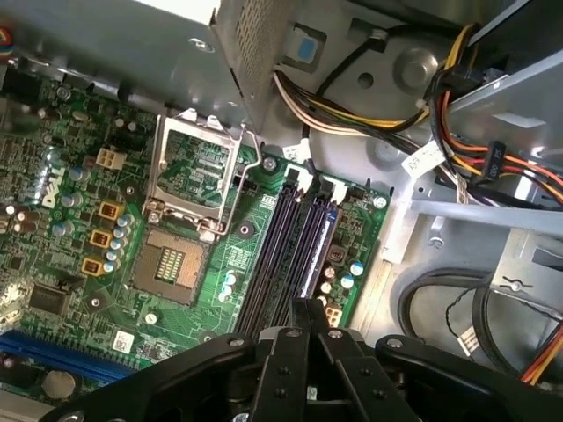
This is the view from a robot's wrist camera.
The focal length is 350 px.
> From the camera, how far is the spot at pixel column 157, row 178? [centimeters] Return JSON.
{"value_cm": 20.3}
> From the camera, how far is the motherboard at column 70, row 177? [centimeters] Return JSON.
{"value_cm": 20.4}
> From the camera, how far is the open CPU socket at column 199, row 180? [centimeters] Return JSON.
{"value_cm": 21.5}
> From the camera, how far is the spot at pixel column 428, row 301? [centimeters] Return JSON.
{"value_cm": 23.9}
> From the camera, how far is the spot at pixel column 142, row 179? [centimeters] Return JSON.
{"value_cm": 21.4}
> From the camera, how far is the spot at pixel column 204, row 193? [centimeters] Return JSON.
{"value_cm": 21.5}
